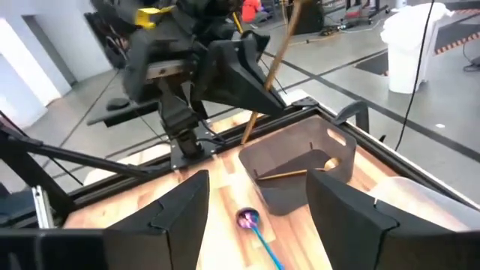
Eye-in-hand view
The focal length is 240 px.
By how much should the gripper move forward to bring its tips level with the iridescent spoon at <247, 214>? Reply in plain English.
About 28.4 cm.
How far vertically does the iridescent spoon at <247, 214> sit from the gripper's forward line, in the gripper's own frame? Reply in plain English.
About 24.7 cm down.
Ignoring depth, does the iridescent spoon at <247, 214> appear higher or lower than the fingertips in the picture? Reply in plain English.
The iridescent spoon at <247, 214> is lower in the picture.
